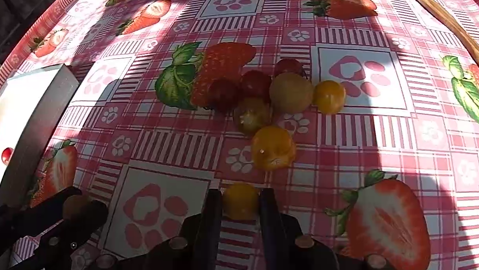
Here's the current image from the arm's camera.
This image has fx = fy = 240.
Operator: Going by the picture alone, is the larger orange-yellow tomato @ (273, 147) up or down from the small yellow tomato @ (241, 200)? One word.
Robot: Up.
Operator: If the gripper fingers can only open to 2 inches, is the larger orange-yellow tomato @ (273, 147) narrow enough to fit between them?
Robot: Yes.
